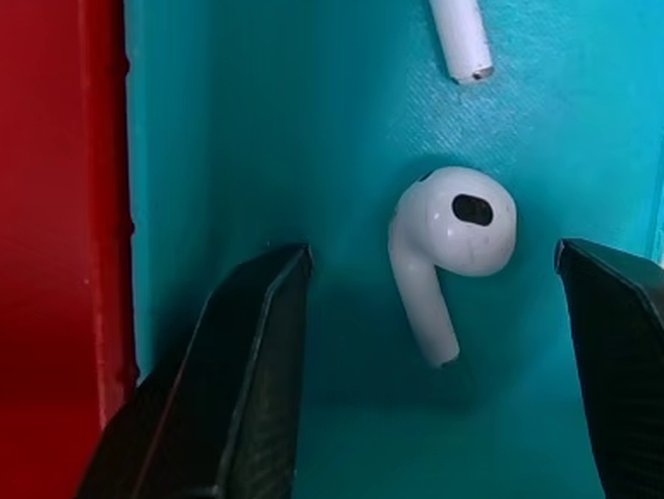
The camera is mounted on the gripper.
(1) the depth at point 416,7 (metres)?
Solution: 0.095 meters
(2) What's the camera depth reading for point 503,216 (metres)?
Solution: 0.098 meters
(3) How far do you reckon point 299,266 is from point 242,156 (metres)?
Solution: 0.021 meters
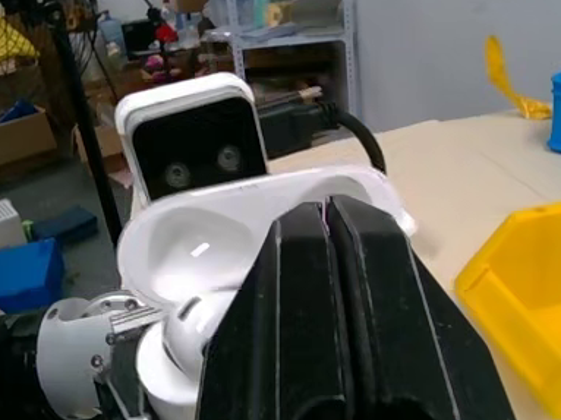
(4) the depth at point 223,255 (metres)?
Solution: 0.164 meters
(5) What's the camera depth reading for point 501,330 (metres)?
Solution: 0.342 meters
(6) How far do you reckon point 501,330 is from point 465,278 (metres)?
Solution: 0.048 meters
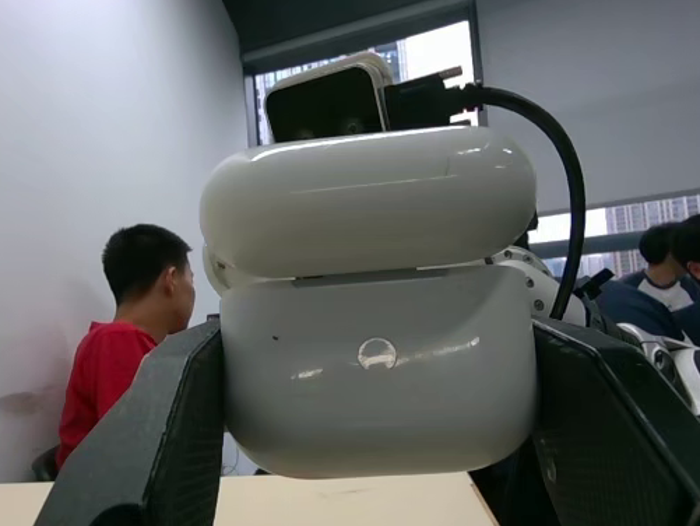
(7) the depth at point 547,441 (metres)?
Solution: 0.088 meters
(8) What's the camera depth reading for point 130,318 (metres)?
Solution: 1.087 meters
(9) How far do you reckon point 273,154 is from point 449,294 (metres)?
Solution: 0.035 meters
